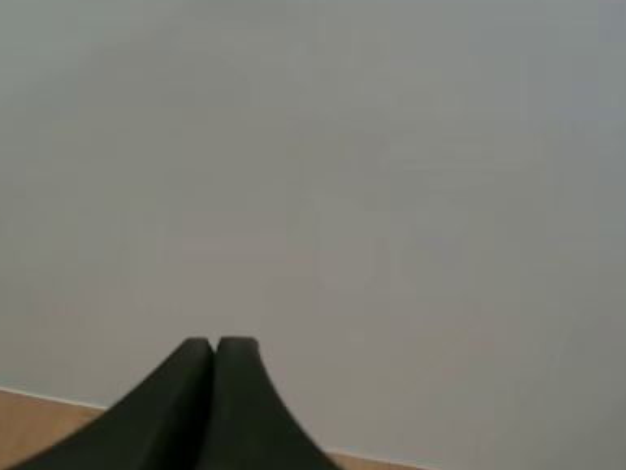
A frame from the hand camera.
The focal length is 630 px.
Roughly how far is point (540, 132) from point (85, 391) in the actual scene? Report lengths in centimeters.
I'd say 30.3 centimeters.

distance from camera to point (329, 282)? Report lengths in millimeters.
About 329 millimeters.

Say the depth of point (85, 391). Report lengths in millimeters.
About 392 millimeters from the camera.

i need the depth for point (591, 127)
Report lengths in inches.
The camera is 10.7 inches from point (591, 127).

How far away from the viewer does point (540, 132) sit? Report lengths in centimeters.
Approximately 27.4 centimeters.

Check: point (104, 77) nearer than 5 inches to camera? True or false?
false

